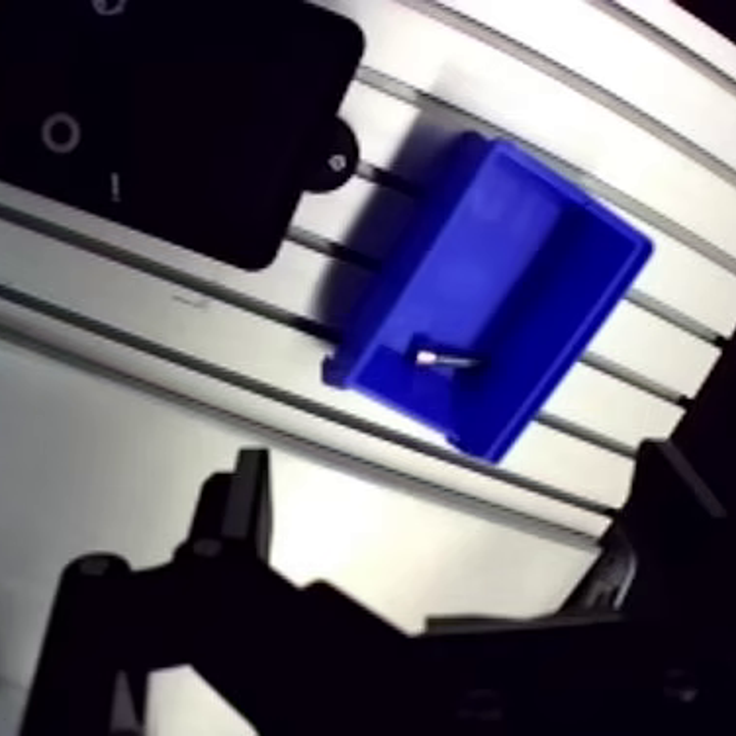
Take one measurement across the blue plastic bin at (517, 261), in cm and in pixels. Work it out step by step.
True span ≈ 11.5 cm
Edges: (393, 248), (580, 356)
Span in pixels = √((580 − 393)² + (356 − 248)²) = 216 px
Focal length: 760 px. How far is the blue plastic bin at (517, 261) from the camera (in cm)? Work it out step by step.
Depth = focal length × true span / span in pixels = 760 × 11.5 / 216 = 40.5 cm
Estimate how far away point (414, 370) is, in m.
0.46
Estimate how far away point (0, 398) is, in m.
0.46
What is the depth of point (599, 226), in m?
0.39
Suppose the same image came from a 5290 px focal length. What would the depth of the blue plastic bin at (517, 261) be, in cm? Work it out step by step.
Depth = focal length × true span / span in pixels = 5290 × 11.5 / 216 = 281.6 cm
